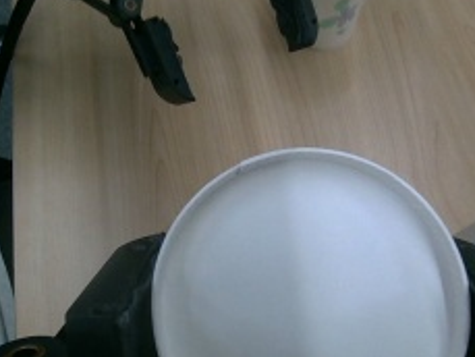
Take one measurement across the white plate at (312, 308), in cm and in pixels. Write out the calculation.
Real span: about 5.2 cm
Edges: (154, 309), (467, 309)
Apparent span = 467 - 154 = 313 px
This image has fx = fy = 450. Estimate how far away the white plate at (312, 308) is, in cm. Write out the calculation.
Depth = focal length * real span / apparent span = 450 * 5.2 / 313 = 7.5 cm
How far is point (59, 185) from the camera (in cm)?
36.7
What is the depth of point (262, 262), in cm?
7.8
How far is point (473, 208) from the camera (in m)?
0.34
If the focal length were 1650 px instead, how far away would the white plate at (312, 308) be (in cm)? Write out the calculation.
Depth = focal length * real span / apparent span = 1650 * 5.2 / 313 = 27.4 cm
